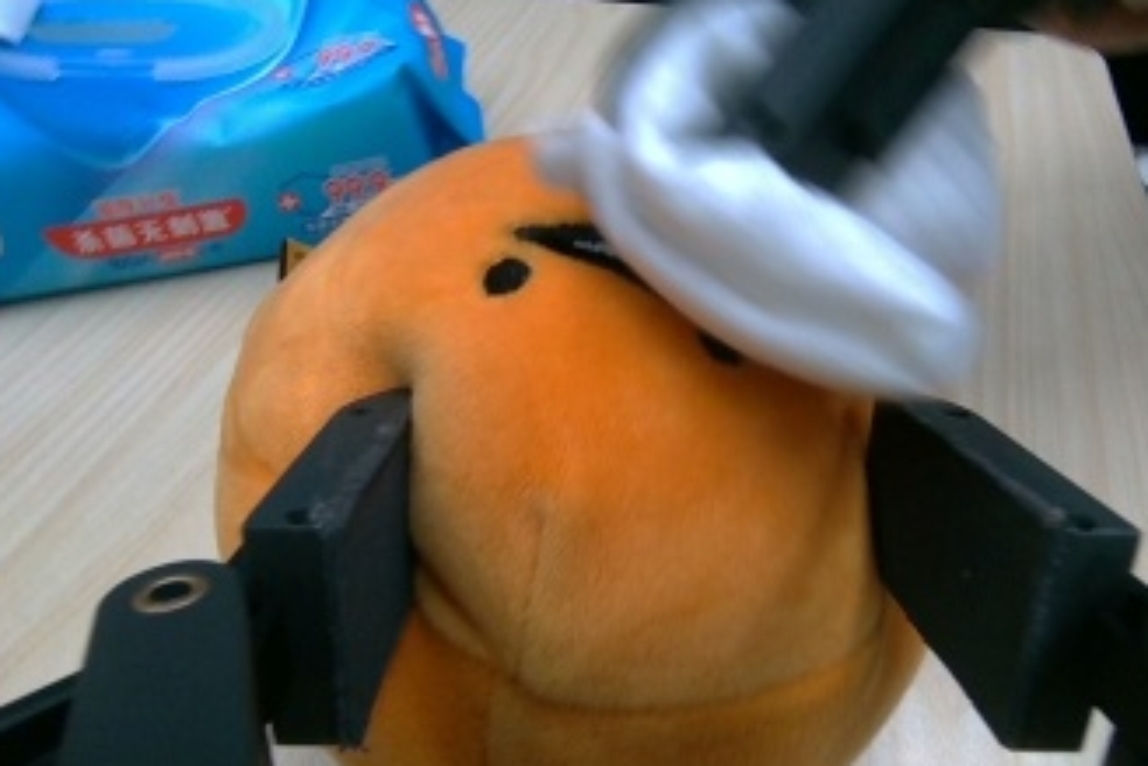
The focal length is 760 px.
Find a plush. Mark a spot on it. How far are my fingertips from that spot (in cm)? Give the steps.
Where the fingertips would meet: at (645, 439), depth ≈ 11.4 cm
Plush: at (659, 645), depth ≈ 7.5 cm
Forward = object depth - fingertip depth = 7.5 - 11.4 = -3.9 cm
Right of the fingertips ≈ -0.2 cm
Down from the fingertips ≈ 1.8 cm
Distance = √(forward² + right² + down²) = √((-3.9)² + (-0.2)² + 1.8²) = 4.3 cm
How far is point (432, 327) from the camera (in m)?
0.088
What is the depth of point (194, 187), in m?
0.236
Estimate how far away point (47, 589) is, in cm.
18.2
